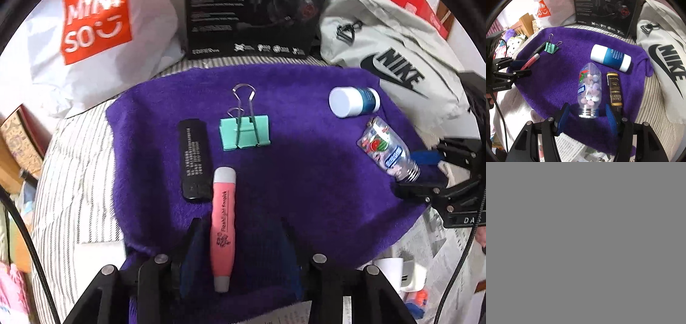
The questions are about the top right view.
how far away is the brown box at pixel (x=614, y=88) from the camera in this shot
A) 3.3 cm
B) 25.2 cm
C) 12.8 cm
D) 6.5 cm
C

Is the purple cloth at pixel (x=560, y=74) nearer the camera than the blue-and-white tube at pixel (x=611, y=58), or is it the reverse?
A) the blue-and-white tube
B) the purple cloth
A

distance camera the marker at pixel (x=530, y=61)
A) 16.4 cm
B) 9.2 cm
A

